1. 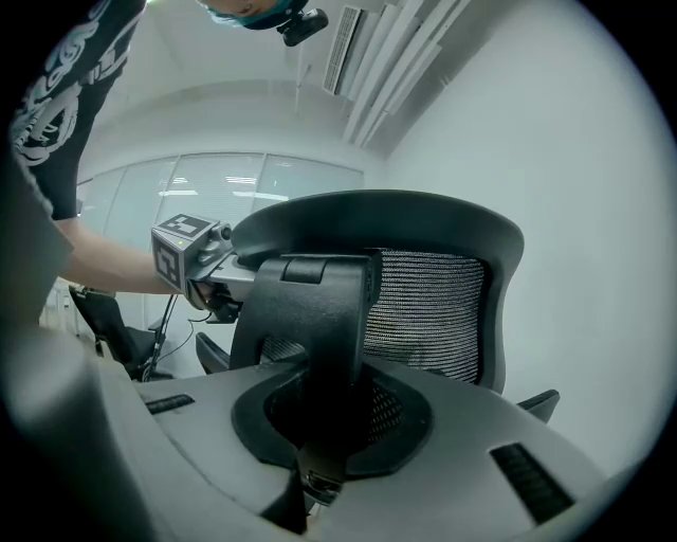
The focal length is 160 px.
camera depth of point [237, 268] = 0.183 metres
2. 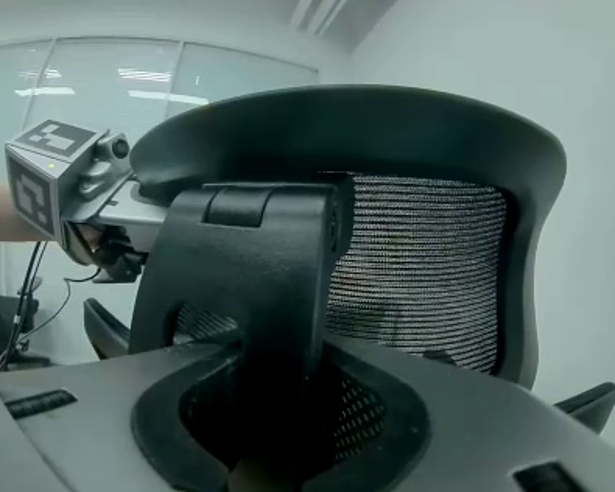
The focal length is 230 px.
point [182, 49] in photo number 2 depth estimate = 1.143 metres
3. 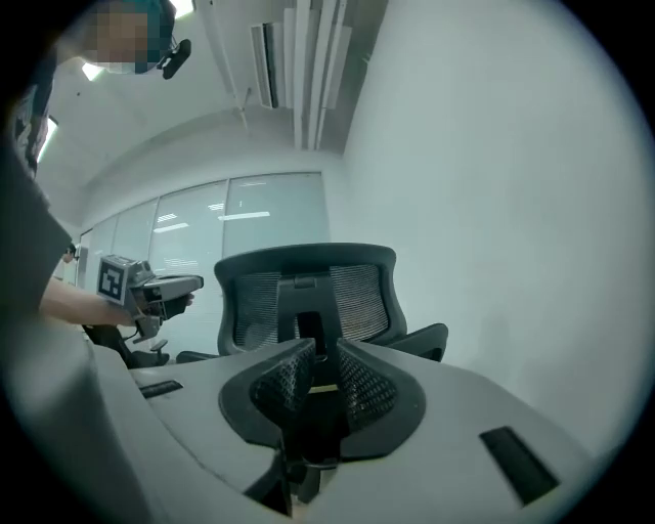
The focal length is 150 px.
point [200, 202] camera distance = 1.362 metres
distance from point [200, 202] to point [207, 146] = 0.869 metres
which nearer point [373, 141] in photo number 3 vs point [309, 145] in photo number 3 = Point [373, 141] in photo number 3
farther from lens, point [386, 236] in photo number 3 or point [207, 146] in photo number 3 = Point [207, 146] in photo number 3
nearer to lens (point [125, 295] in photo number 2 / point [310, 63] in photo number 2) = Point [125, 295] in photo number 2
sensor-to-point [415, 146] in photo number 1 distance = 1.134 metres
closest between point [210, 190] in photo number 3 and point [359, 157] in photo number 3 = Point [359, 157] in photo number 3
